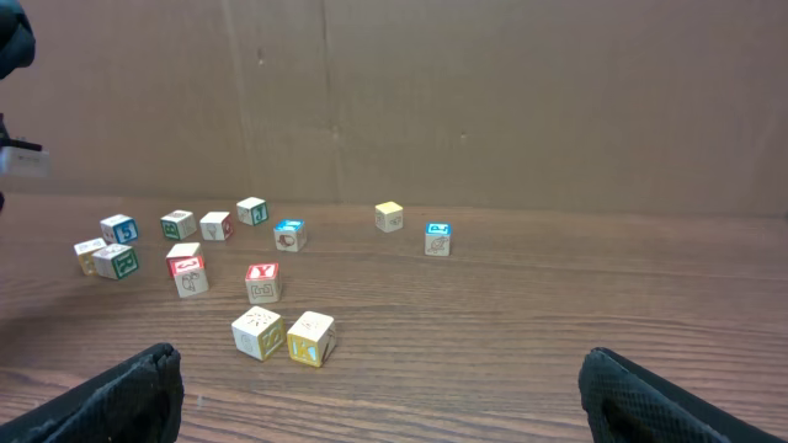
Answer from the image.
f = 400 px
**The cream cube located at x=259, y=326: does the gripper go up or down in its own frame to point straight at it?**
The gripper should go down.

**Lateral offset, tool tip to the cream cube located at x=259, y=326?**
I'd say 112 mm to the left.

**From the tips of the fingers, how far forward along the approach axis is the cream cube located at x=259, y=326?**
Around 195 mm forward.

